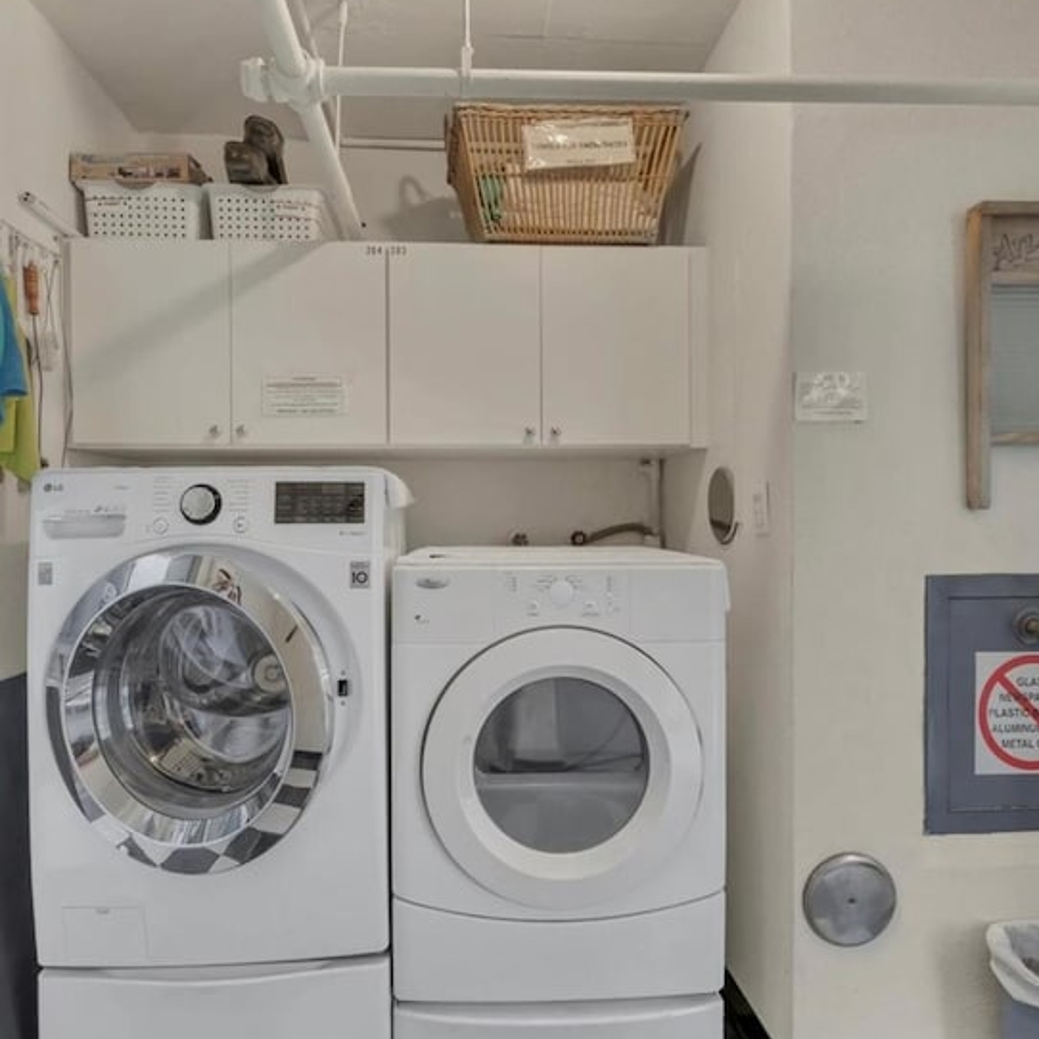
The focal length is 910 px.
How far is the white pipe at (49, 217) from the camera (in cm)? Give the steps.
Edge pixels: (20, 192), (73, 237)
Physical span ≈ 16.8 cm
Apparent span = √((73 - 20)² + (237 - 192)²) = 70 px
Distance from the camera = focal length · physical span / apparent span = 910 · 16.8 / 70 = 218.4 cm
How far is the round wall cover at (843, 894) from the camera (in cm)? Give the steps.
Edge pixels: (801, 900), (897, 900)
Physical span ≈ 19.3 cm
Apparent span = 897 - 801 = 96 px
Distance from the camera = focal length · physical span / apparent span = 910 · 19.3 / 96 = 182.9 cm
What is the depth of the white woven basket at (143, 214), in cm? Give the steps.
Edge pixels: (82, 209), (207, 212)
Physical span ≈ 32.2 cm
Apparent span = √((207 - 82)² + (212 - 209)²) = 125 px
Distance from the camera = focal length · physical span / apparent span = 910 · 32.2 / 125 = 234.4 cm
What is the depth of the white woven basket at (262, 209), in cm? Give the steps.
Edge pixels: (208, 212), (329, 214)
Physical span ≈ 31.6 cm
Apparent span = √((329 - 208)² + (214 - 212)²) = 121 px
Distance from the camera = focal length · physical span / apparent span = 910 · 31.6 / 121 = 237.7 cm
